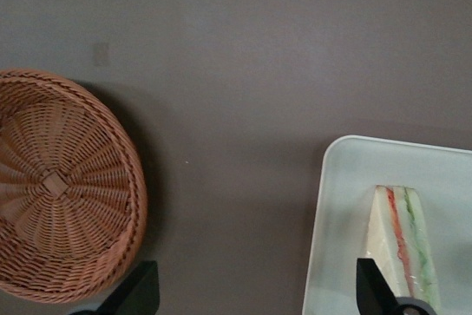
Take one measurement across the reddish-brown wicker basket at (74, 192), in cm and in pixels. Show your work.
Real size ≈ 26.9 cm
Edge pixels: (73, 82), (73, 300)
Apparent size = 300 - 82 = 218 px
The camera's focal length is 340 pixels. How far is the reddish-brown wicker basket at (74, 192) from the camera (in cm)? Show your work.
Depth = focal length × real size / apparent size = 340 × 26.9 / 218 = 42.0 cm
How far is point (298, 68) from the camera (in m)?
0.397
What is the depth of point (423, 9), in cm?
36.8
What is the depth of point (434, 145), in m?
0.386
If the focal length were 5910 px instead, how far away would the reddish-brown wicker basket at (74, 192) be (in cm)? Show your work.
Depth = focal length × real size / apparent size = 5910 × 26.9 / 218 = 729.3 cm
